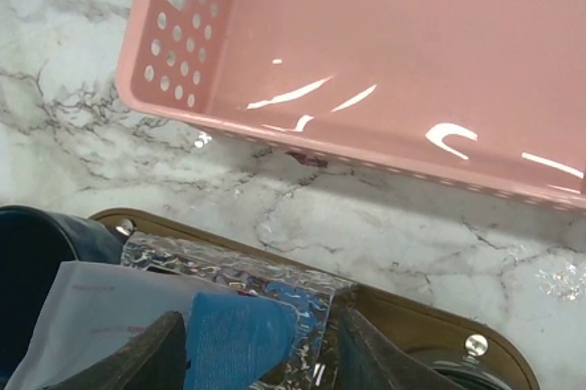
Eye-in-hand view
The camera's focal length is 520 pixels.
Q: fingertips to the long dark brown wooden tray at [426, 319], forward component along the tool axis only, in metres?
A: 0.075 m or so.
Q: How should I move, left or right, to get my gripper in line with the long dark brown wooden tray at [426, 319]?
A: Pretty sure it's right.
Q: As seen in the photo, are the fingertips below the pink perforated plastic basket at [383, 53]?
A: Yes.
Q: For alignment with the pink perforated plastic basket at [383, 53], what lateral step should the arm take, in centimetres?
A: My estimate is 7.0 cm right.
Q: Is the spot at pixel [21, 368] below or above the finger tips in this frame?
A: The spot at pixel [21, 368] appears below the finger tips in the frame.
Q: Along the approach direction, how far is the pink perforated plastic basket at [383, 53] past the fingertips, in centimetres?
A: Roughly 21.7 cm ahead of the tips.
